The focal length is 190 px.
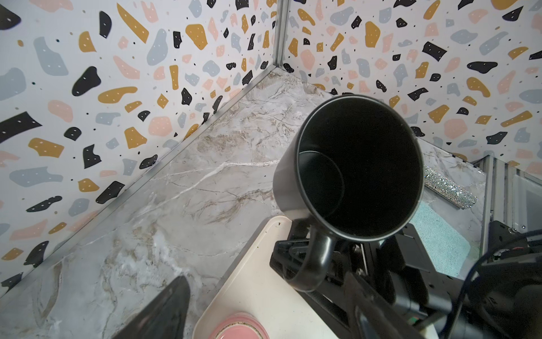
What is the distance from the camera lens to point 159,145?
48.0 cm

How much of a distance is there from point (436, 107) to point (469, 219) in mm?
305

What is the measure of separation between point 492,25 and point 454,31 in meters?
0.061

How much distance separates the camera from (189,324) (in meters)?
0.330

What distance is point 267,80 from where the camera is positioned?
652 mm

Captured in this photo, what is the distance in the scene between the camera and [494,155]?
55.5 centimetres

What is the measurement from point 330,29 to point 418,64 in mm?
264

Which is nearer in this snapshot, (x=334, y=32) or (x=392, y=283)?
(x=392, y=283)

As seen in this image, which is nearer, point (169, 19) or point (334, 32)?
point (169, 19)

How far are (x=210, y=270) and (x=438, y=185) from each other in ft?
1.840

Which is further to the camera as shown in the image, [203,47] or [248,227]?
[203,47]

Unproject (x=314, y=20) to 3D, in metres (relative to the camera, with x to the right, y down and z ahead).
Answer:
(0.145, -0.457, 0.591)

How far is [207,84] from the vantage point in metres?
0.513

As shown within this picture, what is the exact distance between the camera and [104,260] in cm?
36.7

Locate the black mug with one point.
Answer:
(358, 164)

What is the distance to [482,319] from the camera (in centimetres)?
13.2

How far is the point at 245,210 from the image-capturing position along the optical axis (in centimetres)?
43.2

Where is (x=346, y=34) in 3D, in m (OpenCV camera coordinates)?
(0.236, -0.400, 0.569)
